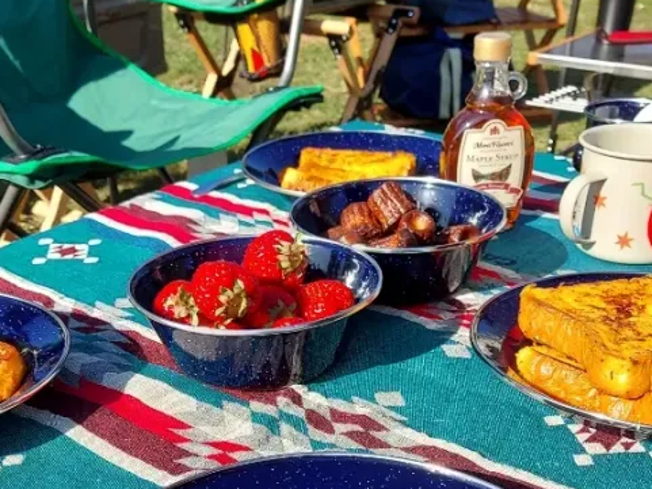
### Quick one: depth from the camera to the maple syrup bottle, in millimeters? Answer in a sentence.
That's 901 millimetres.

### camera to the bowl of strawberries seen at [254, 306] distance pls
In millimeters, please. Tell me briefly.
Maybe 705 millimetres.

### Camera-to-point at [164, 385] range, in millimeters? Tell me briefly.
Estimated at 731 millimetres.

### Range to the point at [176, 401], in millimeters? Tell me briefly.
About 715 millimetres.

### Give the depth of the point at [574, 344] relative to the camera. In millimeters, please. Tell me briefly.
Roughly 676 millimetres.

